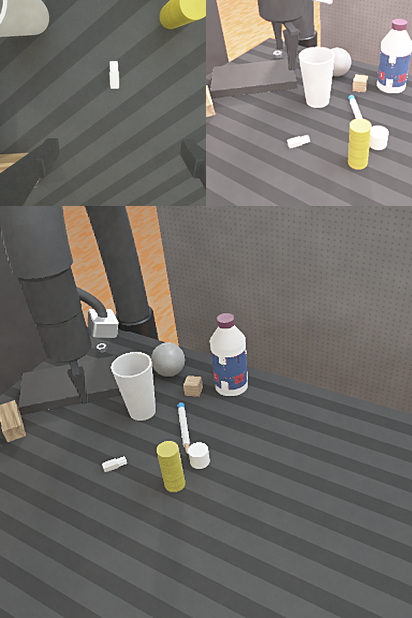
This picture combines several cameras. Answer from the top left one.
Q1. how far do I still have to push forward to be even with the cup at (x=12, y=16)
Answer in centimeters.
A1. Around 8.3 centimeters to go.

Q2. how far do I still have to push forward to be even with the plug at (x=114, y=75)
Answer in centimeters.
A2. Around 17.3 centimeters to go.

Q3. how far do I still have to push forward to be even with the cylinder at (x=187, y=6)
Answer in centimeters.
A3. Around 10.2 centimeters to go.

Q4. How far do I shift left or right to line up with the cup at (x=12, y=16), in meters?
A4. From here, 0.092 meters to the left.

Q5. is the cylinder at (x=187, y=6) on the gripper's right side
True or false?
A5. true

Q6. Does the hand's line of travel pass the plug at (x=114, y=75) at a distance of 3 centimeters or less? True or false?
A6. true

